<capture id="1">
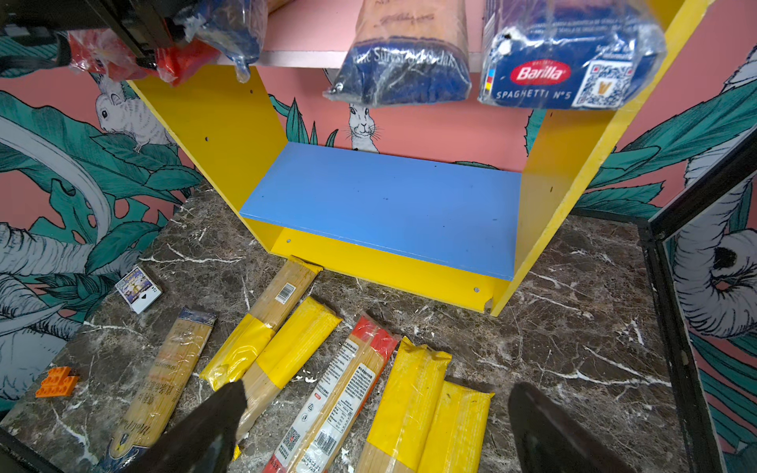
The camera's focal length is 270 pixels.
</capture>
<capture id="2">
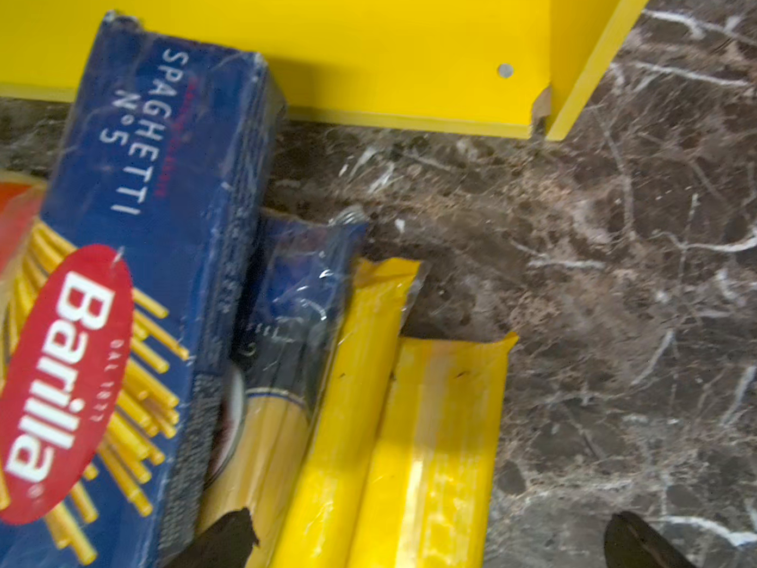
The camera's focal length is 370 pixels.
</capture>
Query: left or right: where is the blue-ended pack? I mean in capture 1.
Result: right
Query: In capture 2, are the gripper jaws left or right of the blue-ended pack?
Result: right
